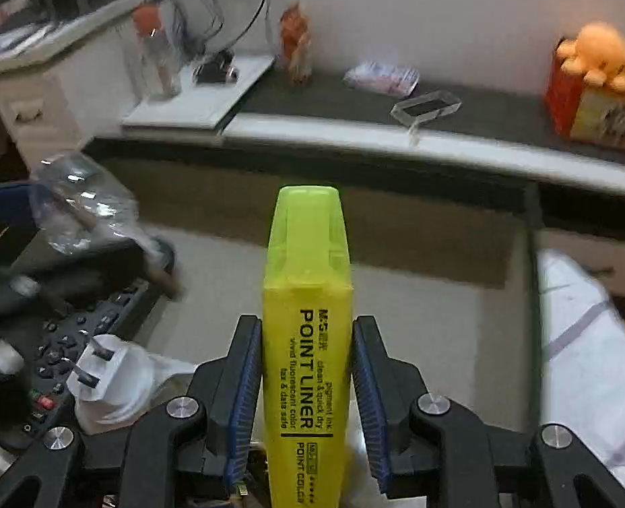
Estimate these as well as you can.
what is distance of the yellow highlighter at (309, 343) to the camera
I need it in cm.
Around 11.2 centimetres.

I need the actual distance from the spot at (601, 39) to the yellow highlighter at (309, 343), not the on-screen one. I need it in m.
Around 0.973 metres.

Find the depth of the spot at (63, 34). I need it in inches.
Around 27.8 inches.

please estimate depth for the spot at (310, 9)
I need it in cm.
Around 99.9 centimetres.

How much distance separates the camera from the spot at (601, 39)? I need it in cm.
Around 65.9 centimetres.

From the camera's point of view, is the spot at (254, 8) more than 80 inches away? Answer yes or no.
No.

